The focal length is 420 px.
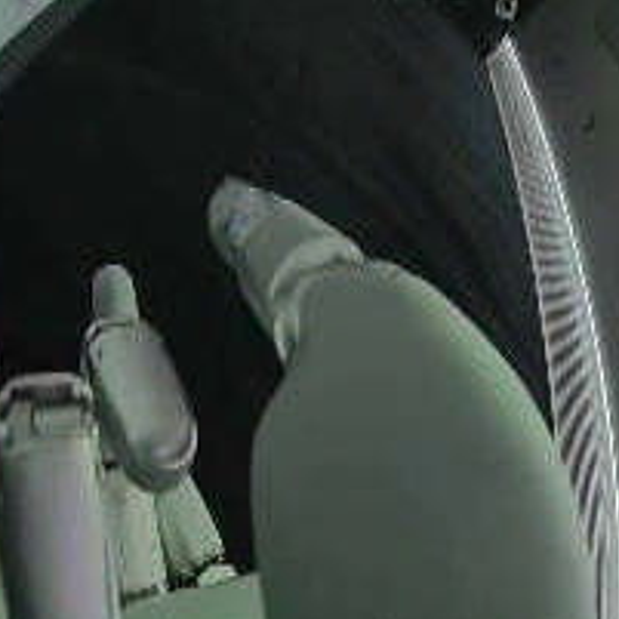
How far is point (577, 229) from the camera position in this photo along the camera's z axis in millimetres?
2078

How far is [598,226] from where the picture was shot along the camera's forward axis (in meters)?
1.964

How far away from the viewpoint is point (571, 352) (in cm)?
188.7

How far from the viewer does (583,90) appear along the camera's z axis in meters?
2.292

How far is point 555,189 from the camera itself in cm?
229.4

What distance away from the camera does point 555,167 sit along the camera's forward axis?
2.330m

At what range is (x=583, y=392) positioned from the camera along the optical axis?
69.17 inches

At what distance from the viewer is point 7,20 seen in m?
0.204

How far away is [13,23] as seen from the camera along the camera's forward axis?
21.3 centimetres
